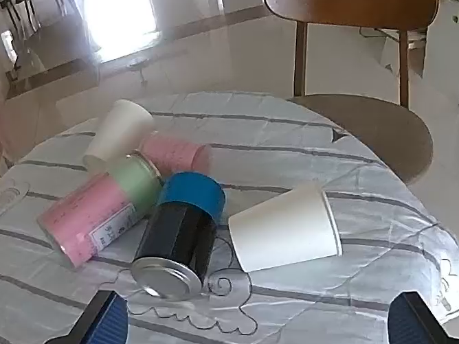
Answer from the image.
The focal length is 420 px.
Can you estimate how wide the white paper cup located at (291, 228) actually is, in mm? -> 59
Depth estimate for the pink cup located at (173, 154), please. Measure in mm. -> 449
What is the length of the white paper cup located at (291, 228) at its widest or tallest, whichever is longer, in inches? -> 3.4
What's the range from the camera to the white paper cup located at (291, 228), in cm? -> 35.2
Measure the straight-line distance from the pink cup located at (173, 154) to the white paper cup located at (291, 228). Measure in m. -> 0.169
